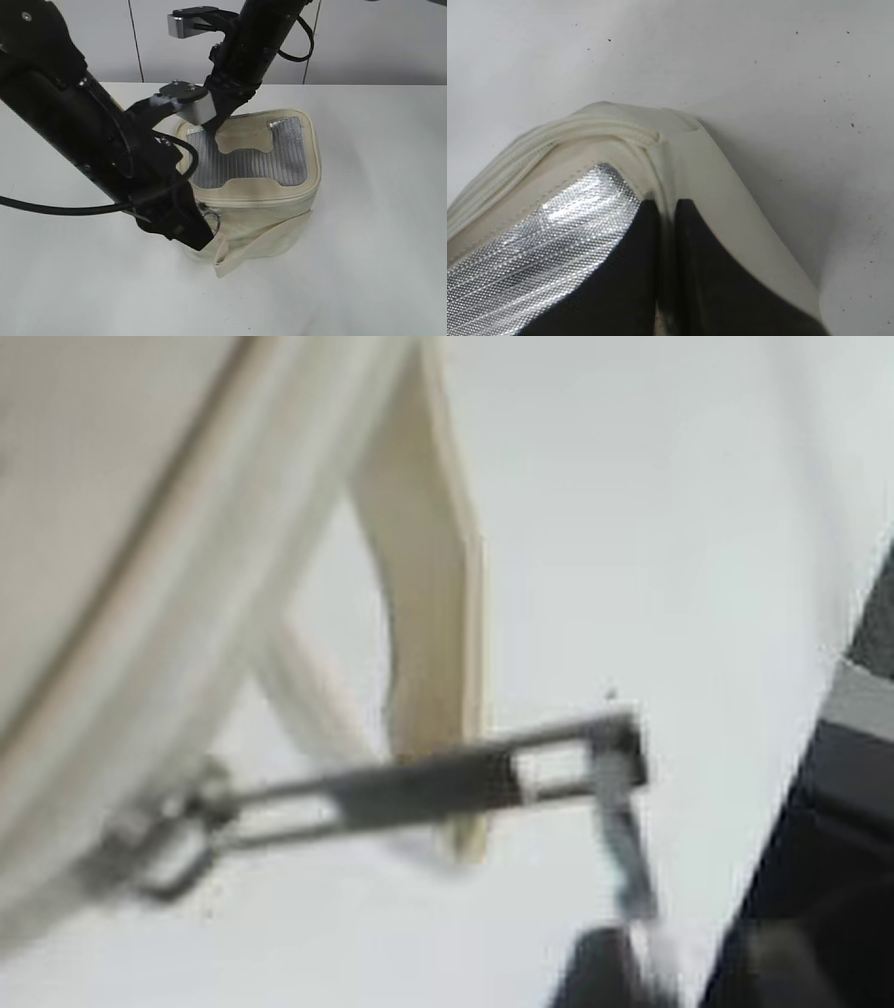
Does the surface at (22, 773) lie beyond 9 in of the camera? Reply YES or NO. NO
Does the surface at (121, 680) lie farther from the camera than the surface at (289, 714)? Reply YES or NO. NO
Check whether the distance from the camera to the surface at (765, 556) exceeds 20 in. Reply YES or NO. NO
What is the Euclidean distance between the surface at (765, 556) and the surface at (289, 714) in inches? Roughly 3.5 in
